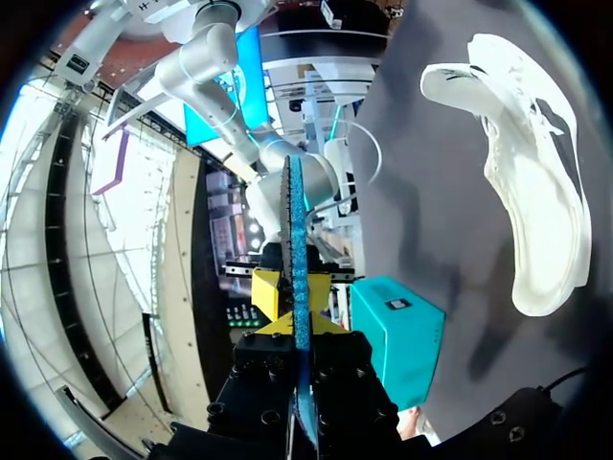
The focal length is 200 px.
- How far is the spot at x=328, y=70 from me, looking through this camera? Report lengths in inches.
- 61 inches.
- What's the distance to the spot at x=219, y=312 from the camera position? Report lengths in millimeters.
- 5808 millimeters.
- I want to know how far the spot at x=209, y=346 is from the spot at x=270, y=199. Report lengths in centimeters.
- 671 centimeters.
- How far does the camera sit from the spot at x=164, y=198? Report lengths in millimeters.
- 4621 millimeters.
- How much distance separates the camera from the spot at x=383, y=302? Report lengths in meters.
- 0.46 meters.
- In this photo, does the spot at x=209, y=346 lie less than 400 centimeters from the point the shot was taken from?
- No.
